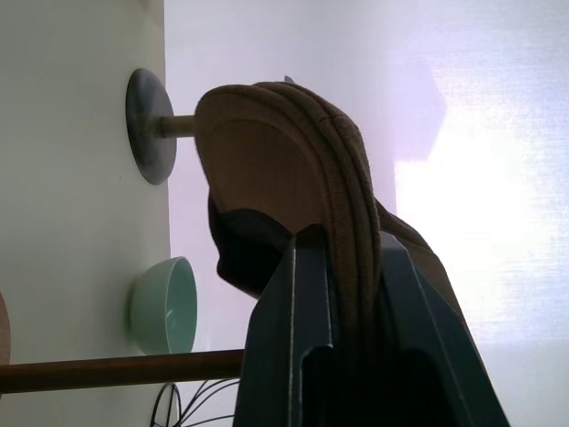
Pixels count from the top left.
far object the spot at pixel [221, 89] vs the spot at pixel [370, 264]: the spot at pixel [221, 89]
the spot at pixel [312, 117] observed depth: 77 millimetres
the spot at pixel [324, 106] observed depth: 80 millimetres
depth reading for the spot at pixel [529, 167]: 695 millimetres
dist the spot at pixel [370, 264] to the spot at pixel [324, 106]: 37 millimetres
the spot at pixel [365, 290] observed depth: 65 millimetres
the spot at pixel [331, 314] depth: 61 millimetres
